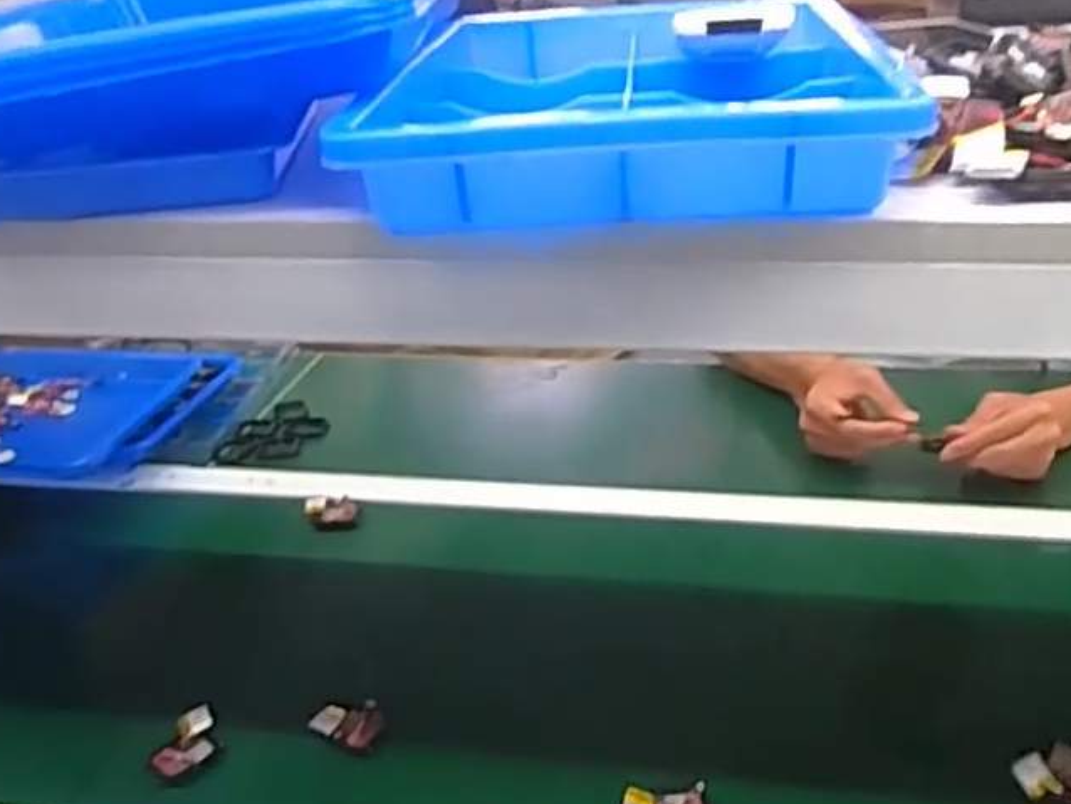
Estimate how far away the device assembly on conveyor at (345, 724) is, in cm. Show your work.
Edges: (307, 727), (384, 727)
Actual size ≈ 5.7 cm
Apparent size = 384 − 307 = 77 px
Focal length ≈ 1010 px
Distance from the camera = focal length × actual size ÷ apparent size = 1010 × 5.7 ÷ 77 = 74.8 cm
